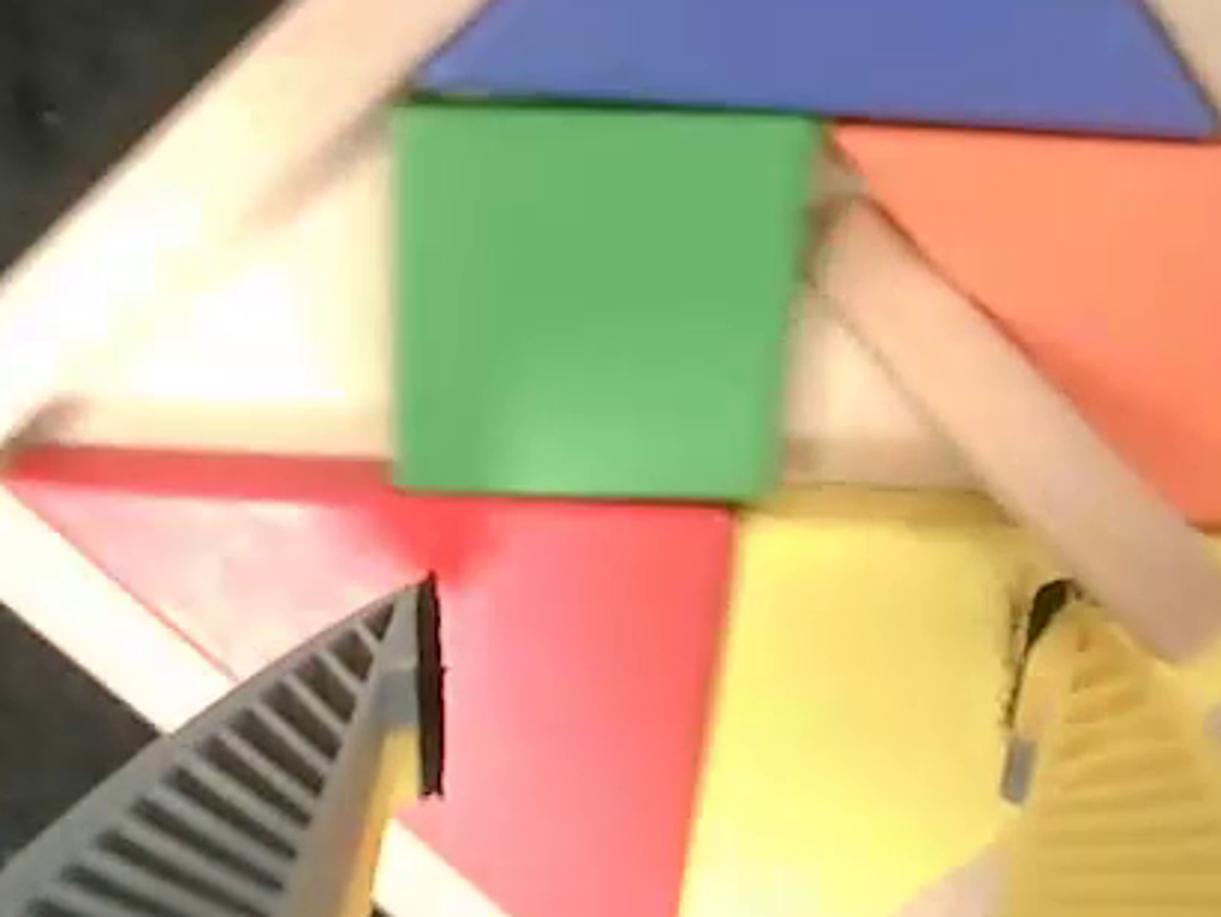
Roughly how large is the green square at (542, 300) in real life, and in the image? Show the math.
True size ≈ 3.2 cm
Edges: (401, 296), (788, 308)
Size in pixels = √((788 − 401)² + (308 − 296)²) = 387 px
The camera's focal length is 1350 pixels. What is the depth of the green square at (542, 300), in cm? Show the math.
Depth = focal length × true size / size in pixels = 1350 × 3.2 / 387 = 11.2 cm
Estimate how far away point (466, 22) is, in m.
0.106
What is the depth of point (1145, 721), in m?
0.104
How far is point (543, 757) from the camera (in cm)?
13.5
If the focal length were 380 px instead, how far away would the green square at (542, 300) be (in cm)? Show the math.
Depth = focal length × true size / size in pixels = 380 × 3.2 / 387 = 3.1 cm
